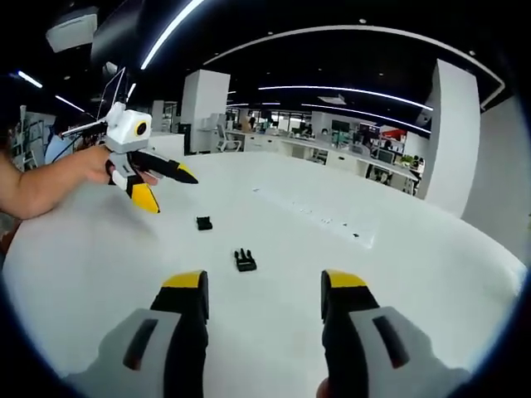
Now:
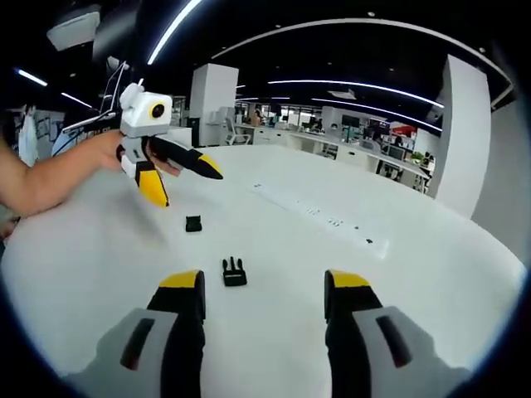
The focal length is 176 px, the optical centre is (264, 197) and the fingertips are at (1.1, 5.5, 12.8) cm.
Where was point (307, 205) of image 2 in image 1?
[301, 206]
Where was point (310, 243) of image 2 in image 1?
[306, 238]
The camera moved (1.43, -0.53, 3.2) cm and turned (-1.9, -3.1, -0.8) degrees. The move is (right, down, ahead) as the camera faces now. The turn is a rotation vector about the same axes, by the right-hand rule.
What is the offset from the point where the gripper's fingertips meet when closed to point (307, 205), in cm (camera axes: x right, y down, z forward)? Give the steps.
Match in image 1: (301, 206)
Lens distortion: small
With the camera's turn undone = (301, 206) rotated by (1.9, 3.1, 0.8) degrees = (311, 201)
Disparity in x = 311 - 307 = 4 px, too small to triangulate
Estimated depth: about 29.4 cm
Right of the camera: about 7.3 cm
Down from the camera: about 1.2 cm
Offset = (right, down, depth) - fingertips = (7.3, 1.2, 29.4) - (1.1, 5.5, 12.8) = (6.2, -4.3, 16.6) cm
Is that point where the fingertips would close? no
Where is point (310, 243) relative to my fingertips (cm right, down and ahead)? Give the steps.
Match in image 1: (306, 238)
Lens distortion: small
With the camera's turn undone = (306, 238) rotated by (1.9, 3.1, 0.8) degrees = (315, 233)
Disparity in y = 233 - 243 = -10 px
Pixels from centre = 233 - 197 = 36 px
Depth = (focal length * move down - pixels from centre * move ahead) / disparity = (176 * (-0.53) - 36 * 3.2) / (-10) = (-93.28 - 115.2) / (-10) = -208.48 / (-10) = 20.8 cm
Right of the camera: about 5.7 cm
Down from the camera: about 5.7 cm
Offset = (right, down, depth) - fingertips = (5.7, 5.7, 20.8) - (1.1, 5.5, 12.8) = (4.6, 0.2, 8.0) cm
Is that point where the fingertips would close? no
